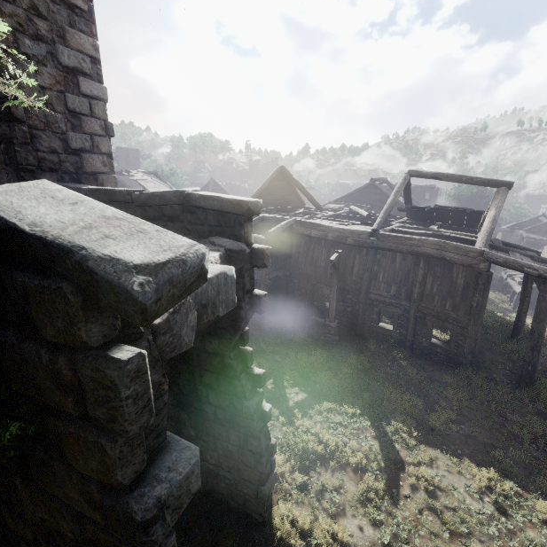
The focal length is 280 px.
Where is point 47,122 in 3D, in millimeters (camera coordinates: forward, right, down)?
(6007, -4744, -3169)

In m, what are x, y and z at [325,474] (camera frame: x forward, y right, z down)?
(7.84, 1.45, 5.54)

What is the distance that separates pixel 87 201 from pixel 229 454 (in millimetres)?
6210

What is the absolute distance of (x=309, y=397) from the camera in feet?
35.2

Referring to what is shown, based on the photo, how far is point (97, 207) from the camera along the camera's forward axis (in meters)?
1.62

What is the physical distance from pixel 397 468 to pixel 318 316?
9789 millimetres

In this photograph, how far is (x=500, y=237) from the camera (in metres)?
50.6

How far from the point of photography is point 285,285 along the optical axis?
17513mm

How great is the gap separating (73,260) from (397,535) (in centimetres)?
888

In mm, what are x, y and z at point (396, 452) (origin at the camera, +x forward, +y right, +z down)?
(8536, 3721, 5392)

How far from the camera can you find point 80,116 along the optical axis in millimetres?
6538

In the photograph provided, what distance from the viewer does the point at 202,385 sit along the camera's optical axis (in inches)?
232

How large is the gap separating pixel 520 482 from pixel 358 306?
28.0ft

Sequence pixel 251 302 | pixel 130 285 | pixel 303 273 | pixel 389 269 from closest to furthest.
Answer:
pixel 130 285 < pixel 251 302 < pixel 389 269 < pixel 303 273

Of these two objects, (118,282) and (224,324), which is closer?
(118,282)

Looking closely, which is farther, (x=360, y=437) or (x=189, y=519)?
(x=360, y=437)

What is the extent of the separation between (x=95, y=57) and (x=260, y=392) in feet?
27.7

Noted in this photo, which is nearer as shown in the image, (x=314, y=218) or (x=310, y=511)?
(x=310, y=511)

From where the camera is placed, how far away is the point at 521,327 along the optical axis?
14774 mm

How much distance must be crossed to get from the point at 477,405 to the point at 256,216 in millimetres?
14259

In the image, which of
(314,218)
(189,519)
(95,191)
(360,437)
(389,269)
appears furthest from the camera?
(314,218)

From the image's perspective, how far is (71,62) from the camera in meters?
6.17

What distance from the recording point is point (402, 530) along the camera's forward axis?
21.7 ft
